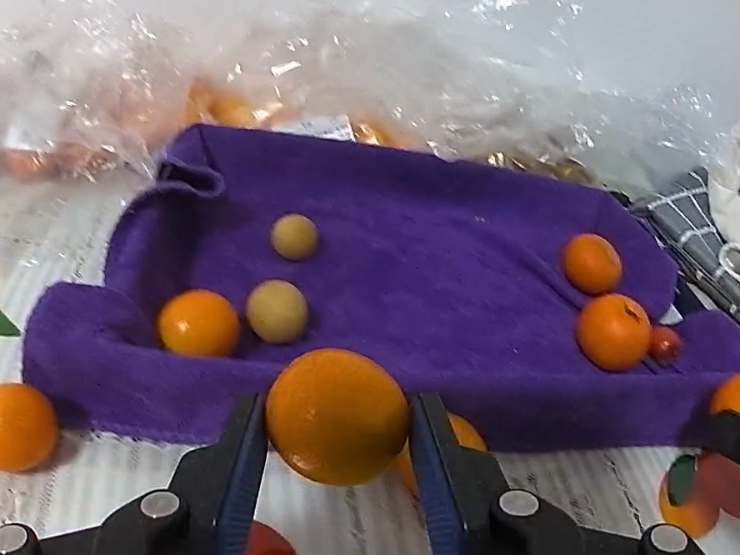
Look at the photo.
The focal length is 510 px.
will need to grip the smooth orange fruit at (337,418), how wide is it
3.2 cm
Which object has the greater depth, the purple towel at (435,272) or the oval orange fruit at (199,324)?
the purple towel
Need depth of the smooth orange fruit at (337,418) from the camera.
10.5 cm
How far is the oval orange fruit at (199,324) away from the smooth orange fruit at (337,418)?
10.2 cm
